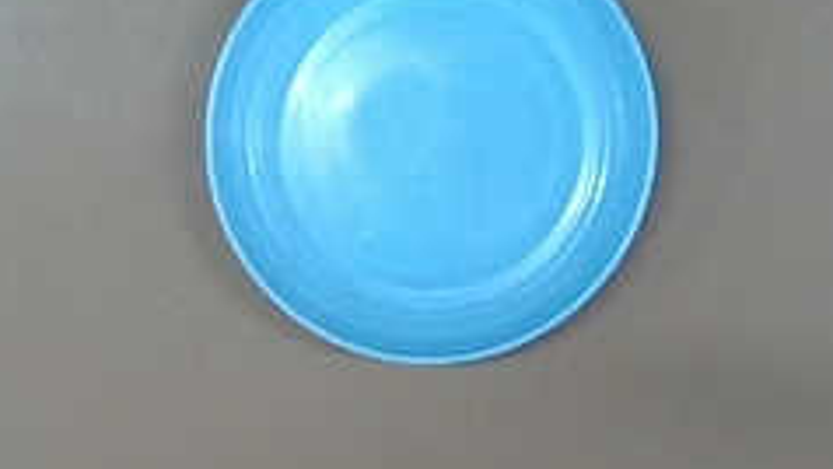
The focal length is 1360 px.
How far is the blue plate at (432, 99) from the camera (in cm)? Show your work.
Real span ≈ 20.0 cm
Edge pixels: (208, 136), (656, 136)
Span in the image = 656 - 208 = 448 px
Depth = focal length · real span / span in the image = 1360 · 20.0 / 448 = 60.7 cm
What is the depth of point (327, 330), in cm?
61.6
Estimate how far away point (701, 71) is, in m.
0.616
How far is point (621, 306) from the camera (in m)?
0.633
